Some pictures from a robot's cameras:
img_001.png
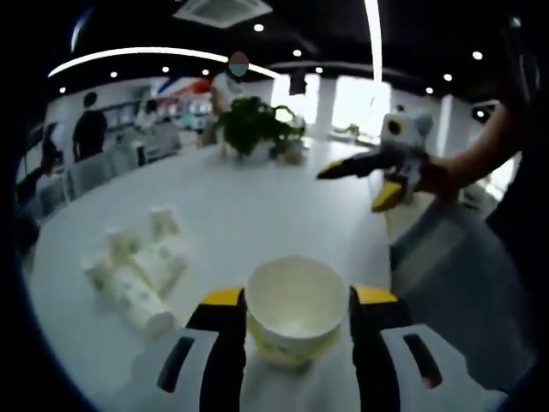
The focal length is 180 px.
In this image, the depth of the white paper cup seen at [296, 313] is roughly four inches.
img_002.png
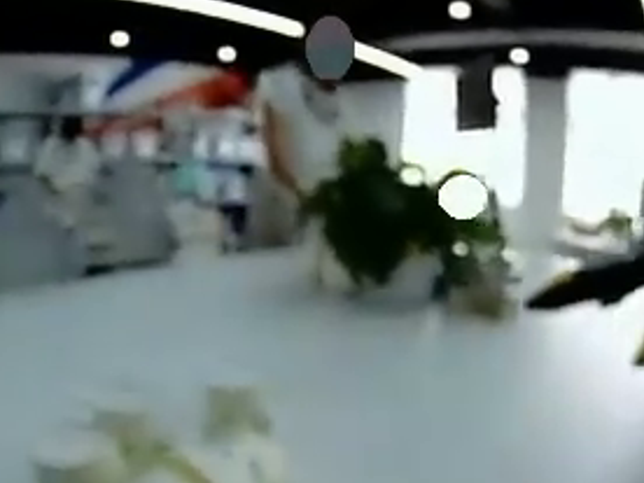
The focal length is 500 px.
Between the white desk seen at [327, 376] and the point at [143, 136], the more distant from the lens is the point at [143, 136].
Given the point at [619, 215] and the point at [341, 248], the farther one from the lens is the point at [619, 215].
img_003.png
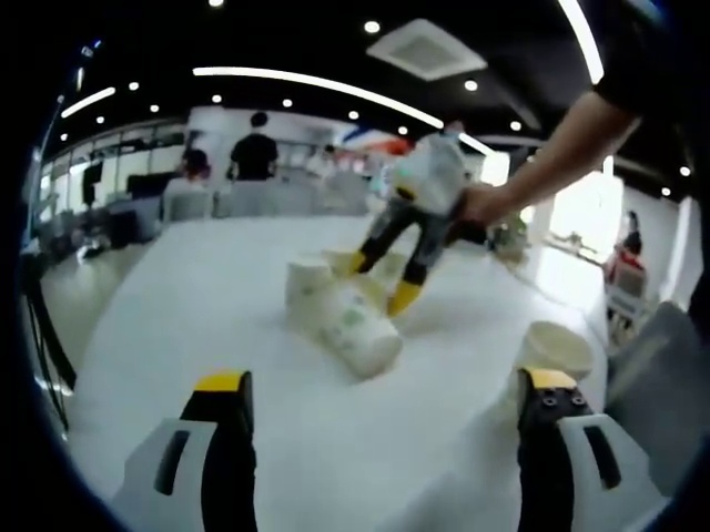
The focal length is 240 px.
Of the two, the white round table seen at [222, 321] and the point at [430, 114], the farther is the point at [430, 114].
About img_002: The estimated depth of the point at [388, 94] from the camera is two hundred forty-five inches.
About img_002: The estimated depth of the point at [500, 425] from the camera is nineteen inches.
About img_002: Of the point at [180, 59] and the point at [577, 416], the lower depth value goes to the point at [577, 416].
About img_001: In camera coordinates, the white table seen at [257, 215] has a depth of sixteen inches.
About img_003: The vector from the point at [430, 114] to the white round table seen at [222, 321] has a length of two hundred inches.
